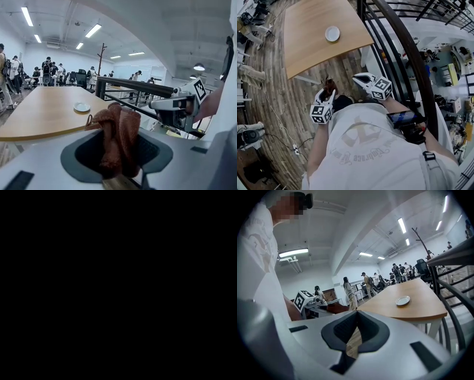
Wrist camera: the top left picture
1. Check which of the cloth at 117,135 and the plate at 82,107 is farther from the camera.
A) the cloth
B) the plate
B
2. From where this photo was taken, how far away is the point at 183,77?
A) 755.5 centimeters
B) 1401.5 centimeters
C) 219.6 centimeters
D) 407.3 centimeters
D
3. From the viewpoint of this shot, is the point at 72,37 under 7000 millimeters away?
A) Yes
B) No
A
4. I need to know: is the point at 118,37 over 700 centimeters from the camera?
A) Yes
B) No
B
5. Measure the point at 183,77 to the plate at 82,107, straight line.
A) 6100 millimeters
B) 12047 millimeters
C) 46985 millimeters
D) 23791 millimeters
A
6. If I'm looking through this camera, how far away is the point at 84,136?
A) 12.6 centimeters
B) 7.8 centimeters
B
